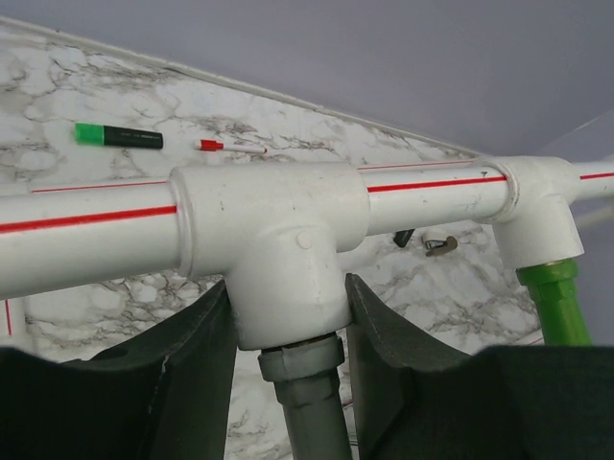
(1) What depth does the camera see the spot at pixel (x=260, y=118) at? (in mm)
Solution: The camera is 622 millimetres from the spot at pixel (x=260, y=118).
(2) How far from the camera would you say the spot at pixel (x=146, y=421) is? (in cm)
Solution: Roughly 6.3 centimetres from the viewpoint.
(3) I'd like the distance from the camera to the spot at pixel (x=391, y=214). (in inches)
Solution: Roughly 5.8 inches from the viewpoint.
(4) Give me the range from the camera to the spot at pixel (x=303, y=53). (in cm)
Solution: Close to 58.8 centimetres.
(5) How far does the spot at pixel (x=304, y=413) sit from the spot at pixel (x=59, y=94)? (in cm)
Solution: Close to 54.7 centimetres.
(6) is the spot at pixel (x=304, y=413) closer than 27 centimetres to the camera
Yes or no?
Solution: yes
